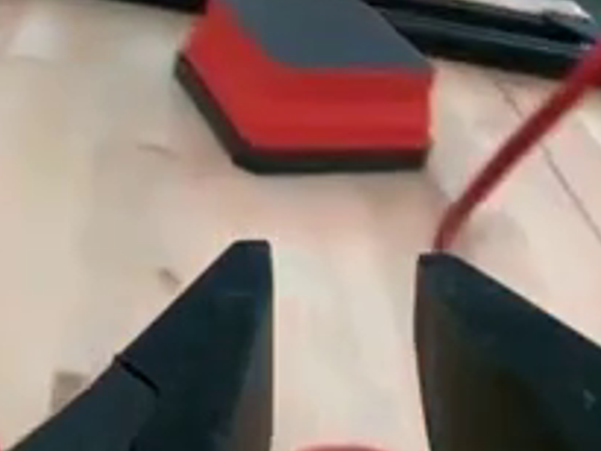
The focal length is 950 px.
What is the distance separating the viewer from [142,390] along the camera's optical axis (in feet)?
0.23

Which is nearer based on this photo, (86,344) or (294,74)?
(86,344)

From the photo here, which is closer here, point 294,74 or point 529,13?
point 294,74

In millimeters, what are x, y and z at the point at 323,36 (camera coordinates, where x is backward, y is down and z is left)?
(-484, -98, -12)

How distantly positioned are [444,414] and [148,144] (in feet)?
1.23

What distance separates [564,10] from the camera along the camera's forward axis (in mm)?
772

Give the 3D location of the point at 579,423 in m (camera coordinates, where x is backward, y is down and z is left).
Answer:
(-0.070, 0.014, -0.020)

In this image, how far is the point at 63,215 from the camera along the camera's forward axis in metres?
0.39

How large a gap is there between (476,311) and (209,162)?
1.225 ft

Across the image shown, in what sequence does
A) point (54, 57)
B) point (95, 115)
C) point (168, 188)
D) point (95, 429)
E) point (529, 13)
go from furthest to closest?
point (529, 13)
point (54, 57)
point (95, 115)
point (168, 188)
point (95, 429)

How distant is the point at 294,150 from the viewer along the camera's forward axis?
0.46 m

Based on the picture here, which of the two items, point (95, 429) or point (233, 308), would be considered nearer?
point (95, 429)

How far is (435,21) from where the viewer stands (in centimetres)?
64.5

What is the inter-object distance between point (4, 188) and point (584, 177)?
0.32 metres

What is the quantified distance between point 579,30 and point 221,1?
0.32m

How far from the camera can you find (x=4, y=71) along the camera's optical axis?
475 mm

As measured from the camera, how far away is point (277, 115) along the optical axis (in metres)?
0.45

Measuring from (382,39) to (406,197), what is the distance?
89 mm

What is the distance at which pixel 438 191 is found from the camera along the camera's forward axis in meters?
0.49

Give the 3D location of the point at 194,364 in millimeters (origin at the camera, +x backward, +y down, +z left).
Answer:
(-76, 11, 8)

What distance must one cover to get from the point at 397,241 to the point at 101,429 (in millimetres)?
378

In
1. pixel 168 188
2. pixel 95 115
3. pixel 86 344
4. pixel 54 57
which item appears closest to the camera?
pixel 86 344

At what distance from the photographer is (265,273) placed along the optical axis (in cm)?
9.9
